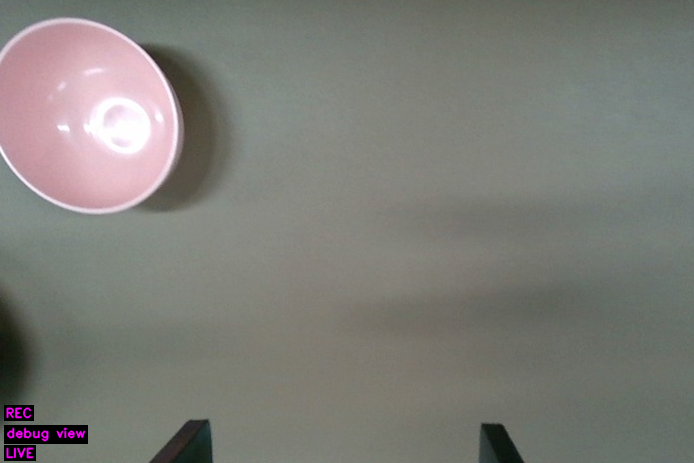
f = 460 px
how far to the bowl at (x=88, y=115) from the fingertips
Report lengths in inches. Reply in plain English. 14.1 inches from the fingertips.
